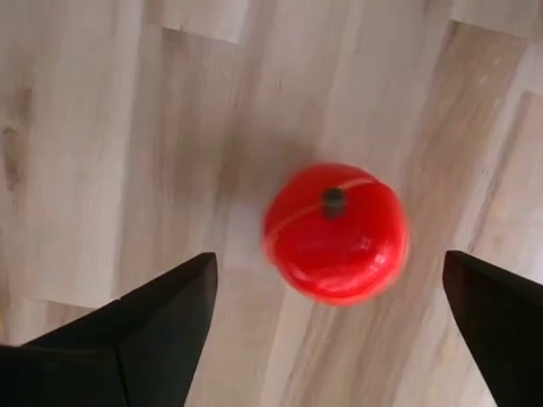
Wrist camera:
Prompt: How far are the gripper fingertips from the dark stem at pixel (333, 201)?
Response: 1 inch.

